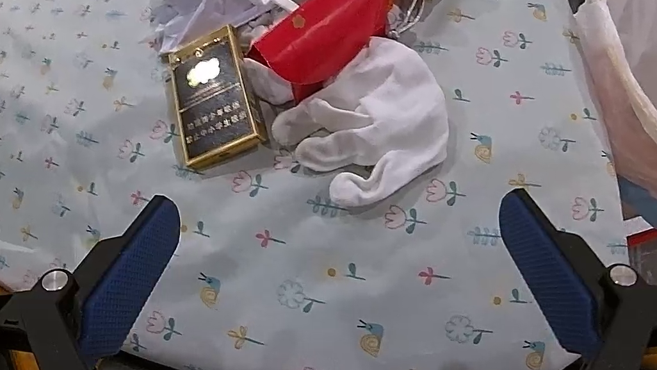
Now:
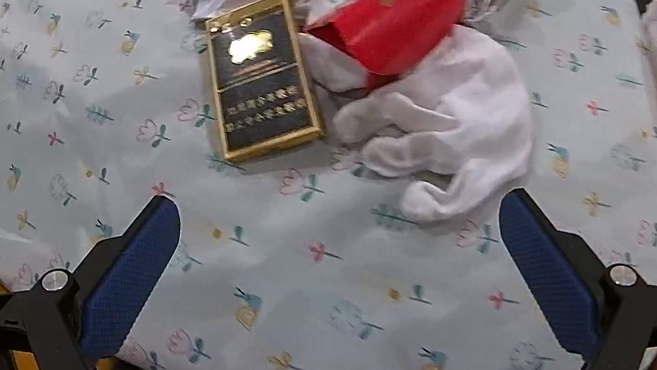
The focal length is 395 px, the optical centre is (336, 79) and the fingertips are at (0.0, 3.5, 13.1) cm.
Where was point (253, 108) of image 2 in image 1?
[207, 123]
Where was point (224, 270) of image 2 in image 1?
[190, 258]
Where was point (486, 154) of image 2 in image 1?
[402, 145]
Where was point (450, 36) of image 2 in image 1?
[366, 47]
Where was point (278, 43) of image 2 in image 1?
[224, 67]
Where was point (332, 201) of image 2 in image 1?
[275, 195]
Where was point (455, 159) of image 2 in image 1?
[374, 152]
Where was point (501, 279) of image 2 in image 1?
[429, 257]
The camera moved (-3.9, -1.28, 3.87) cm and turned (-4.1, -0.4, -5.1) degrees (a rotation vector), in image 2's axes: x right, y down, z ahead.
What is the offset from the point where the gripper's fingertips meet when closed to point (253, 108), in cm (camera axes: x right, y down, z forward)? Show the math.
Match in image 1: (207, 123)
Lens distortion: too large to triangulate
Estimated depth ≈ 21.0 cm
Right of the camera = (x − centre x) × depth ÷ focal length = (253 − 336) × 21.0 ÷ 395 = -4.4 cm
Down from the camera = (y − centre y) × depth ÷ focal length = (108 − 79) × 21.0 ÷ 395 = 1.5 cm
From the fingertips = (right, down, depth) − fingertips = (-4.4, 1.5, 21.0) − (0.0, 3.5, 13.1) = (-4.4, -2.0, 7.9) cm
Would the fingertips close on that exact spot? no
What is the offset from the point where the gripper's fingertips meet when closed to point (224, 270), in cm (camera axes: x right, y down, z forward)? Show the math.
Match in image 1: (190, 258)
Lens distortion: noticeable, but triangulation still works here
Without the rotation = (190, 258) rotated by (4.1, 0.4, 5.1) degrees = (184, 212)
Parallax in y = 212 − 270 = -58 px
Pixels from centre = 212 − 79 = 133 px
Depth = (focal length × move down − pixels from centre × move ahead) ÷ parallax = (395 × (-1.28) − 133 × 3.87) ÷ (-58) = (-505.6 − 514.71) ÷ (-58) = -1020.31 ÷ (-58) = 17.6 cm
Right of the camera ≈ -5.6 cm
Down from the camera ≈ 9.6 cm
From the fingertips = (right, down, depth) − fingertips = (-5.6, 9.6, 17.6) − (0.0, 3.5, 13.1) = (-5.6, 6.1, 4.5) cm
Would the fingertips close on that exact spot? no
